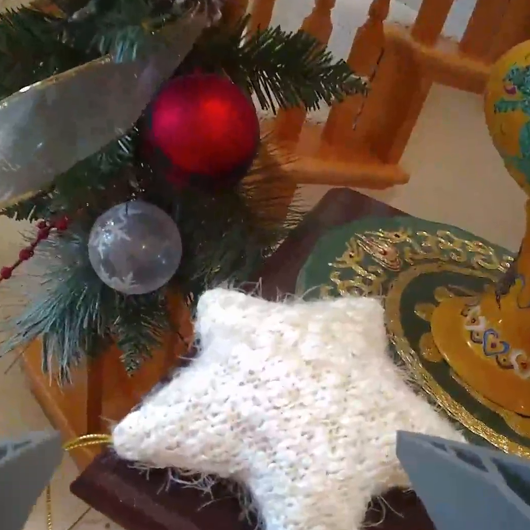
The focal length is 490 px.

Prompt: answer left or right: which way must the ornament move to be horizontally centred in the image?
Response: Right.

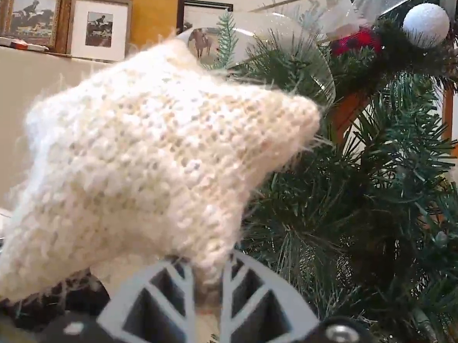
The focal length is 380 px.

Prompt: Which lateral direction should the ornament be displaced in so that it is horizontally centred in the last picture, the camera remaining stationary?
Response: Left.

